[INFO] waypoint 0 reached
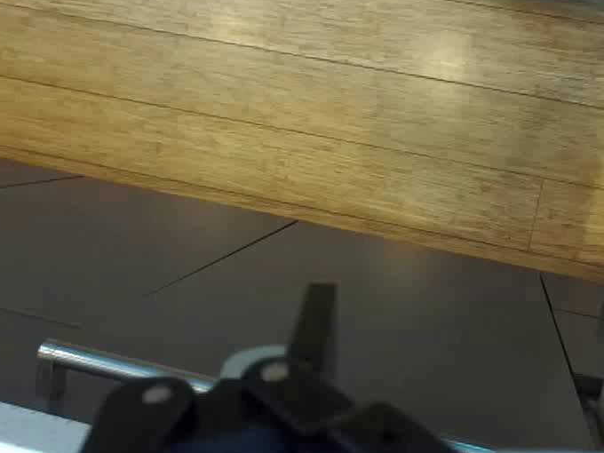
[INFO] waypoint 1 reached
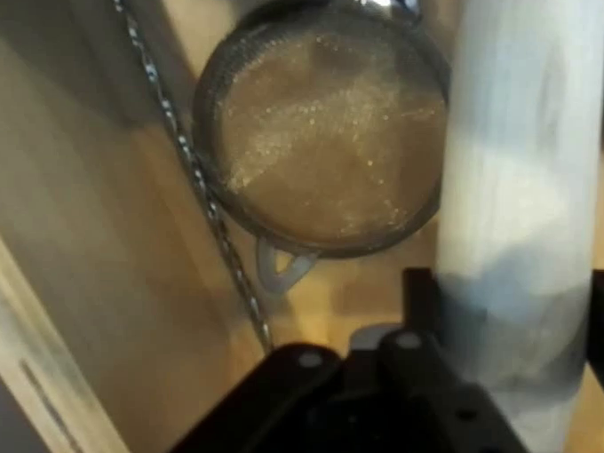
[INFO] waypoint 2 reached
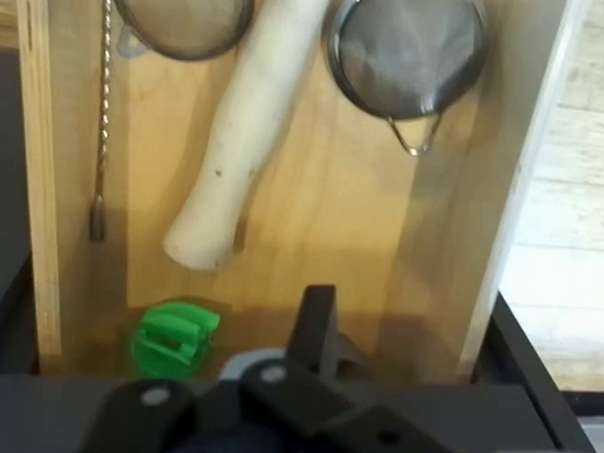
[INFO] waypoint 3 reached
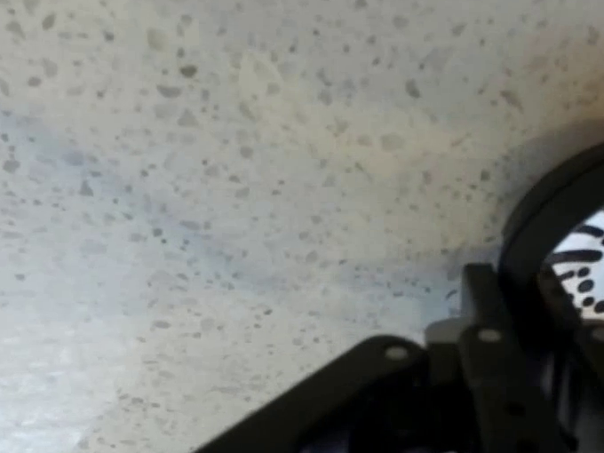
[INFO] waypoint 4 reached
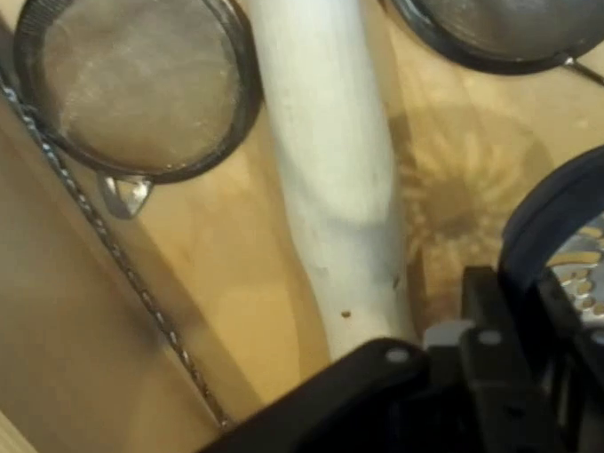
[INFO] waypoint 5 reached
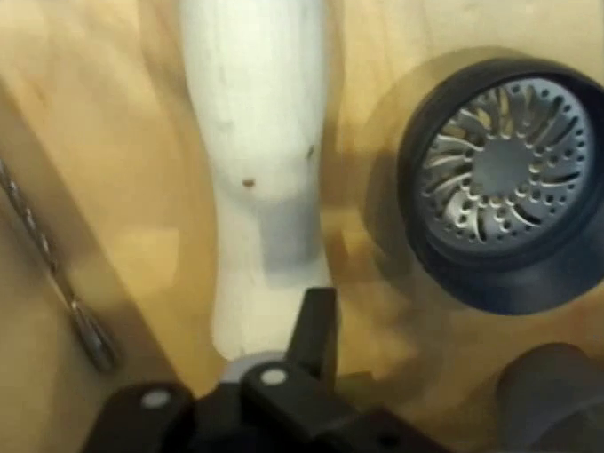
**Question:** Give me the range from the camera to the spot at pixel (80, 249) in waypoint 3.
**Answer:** 173 mm.

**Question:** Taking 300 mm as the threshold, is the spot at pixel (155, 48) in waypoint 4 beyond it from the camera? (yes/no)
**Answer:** No.

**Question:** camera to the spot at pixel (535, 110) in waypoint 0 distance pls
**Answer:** Approximately 1115 mm.

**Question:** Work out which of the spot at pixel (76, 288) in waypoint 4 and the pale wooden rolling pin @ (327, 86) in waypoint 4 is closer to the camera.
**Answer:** The pale wooden rolling pin @ (327, 86) in waypoint 4.

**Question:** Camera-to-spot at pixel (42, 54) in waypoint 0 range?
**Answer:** Around 1377 mm.

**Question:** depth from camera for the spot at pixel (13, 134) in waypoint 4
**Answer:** The spot at pixel (13, 134) in waypoint 4 sits about 228 mm away.

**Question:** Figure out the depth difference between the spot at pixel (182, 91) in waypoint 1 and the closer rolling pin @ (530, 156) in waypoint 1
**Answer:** Depth difference is 48 mm.

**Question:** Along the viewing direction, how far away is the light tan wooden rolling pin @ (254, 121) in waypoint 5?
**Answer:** Maybe 174 mm.

